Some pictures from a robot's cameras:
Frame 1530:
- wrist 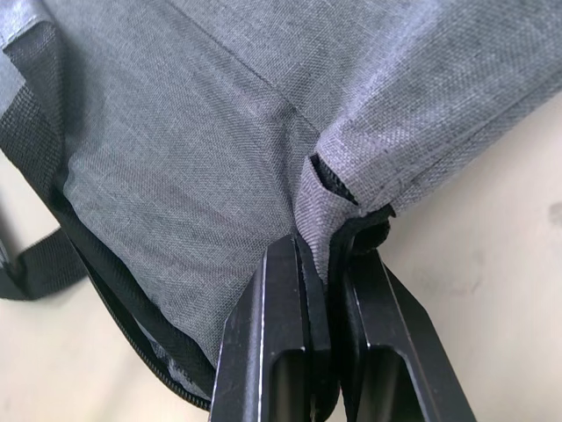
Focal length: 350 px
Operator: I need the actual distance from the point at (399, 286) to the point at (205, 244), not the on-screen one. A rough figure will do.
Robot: 0.06 m
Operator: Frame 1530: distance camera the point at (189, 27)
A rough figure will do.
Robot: 0.11 m or so.
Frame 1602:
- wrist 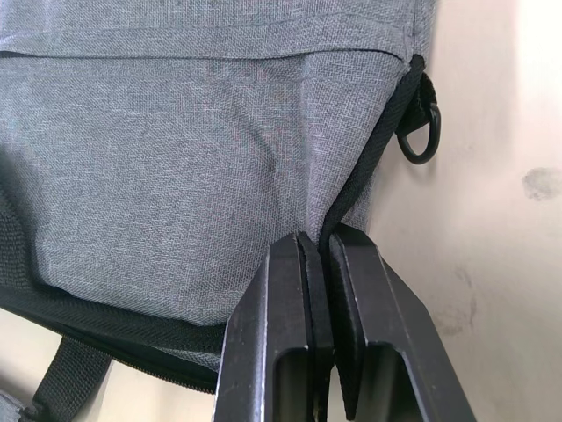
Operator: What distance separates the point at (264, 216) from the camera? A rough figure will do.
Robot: Close to 0.10 m.
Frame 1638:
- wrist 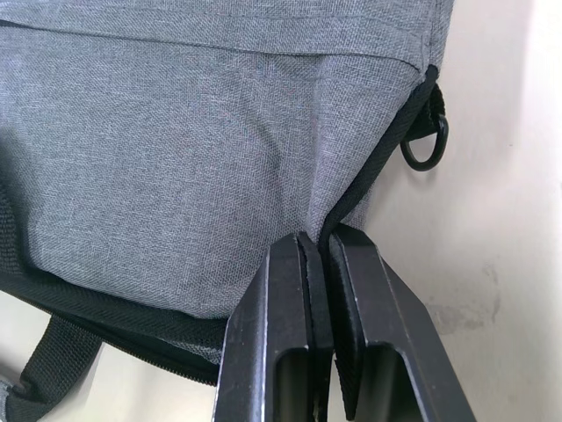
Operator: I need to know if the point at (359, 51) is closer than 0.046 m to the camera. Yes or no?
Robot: no
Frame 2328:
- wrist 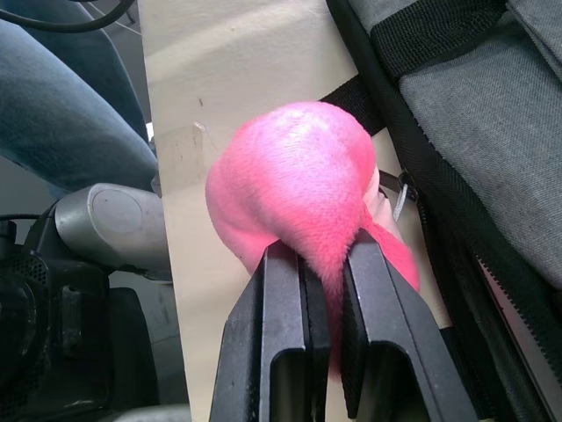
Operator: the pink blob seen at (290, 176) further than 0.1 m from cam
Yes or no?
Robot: no
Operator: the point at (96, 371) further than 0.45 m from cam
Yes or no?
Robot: no
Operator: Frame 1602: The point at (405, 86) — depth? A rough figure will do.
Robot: The depth is 0.09 m.
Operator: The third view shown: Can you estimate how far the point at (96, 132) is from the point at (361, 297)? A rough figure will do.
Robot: It comes to 0.10 m.
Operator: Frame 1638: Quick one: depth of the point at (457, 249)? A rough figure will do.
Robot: 0.11 m, roughly.
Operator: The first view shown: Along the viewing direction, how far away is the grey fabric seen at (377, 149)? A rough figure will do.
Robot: Maybe 0.06 m.
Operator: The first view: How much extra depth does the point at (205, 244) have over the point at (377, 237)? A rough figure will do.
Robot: Close to 0.03 m.
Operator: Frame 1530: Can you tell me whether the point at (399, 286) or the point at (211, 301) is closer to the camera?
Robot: The point at (399, 286), I think.
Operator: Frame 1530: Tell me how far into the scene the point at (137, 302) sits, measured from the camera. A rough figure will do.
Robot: It's 0.11 m away.
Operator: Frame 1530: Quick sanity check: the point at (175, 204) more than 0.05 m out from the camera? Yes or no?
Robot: yes
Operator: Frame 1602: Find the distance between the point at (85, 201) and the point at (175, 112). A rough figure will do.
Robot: Around 0.04 m.
